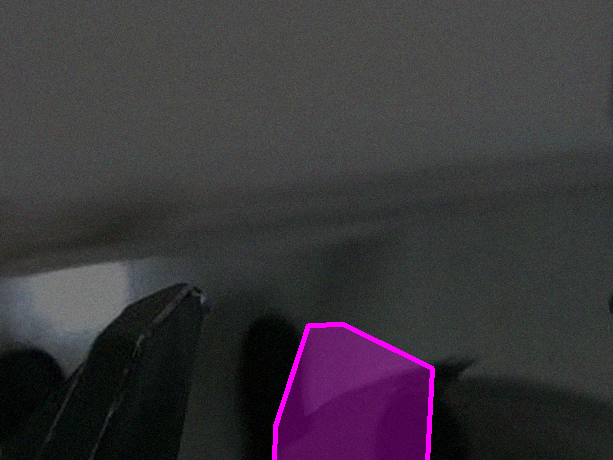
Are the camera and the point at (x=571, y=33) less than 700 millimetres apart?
Yes.
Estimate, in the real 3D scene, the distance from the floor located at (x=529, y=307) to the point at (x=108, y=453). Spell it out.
Eight hundred seventy-two millimetres.
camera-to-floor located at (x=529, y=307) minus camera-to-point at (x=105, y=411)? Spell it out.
Eight hundred ten millimetres.
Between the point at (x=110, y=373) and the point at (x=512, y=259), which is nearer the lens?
The point at (x=110, y=373).
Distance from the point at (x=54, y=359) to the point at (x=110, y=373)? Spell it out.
Six hundred twenty-six millimetres.
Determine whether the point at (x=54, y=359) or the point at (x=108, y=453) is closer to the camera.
The point at (x=108, y=453).
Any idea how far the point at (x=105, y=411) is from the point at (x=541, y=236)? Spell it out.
Eight hundred sixty-nine millimetres.
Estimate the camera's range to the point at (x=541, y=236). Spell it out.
Eight hundred eighty-three millimetres.
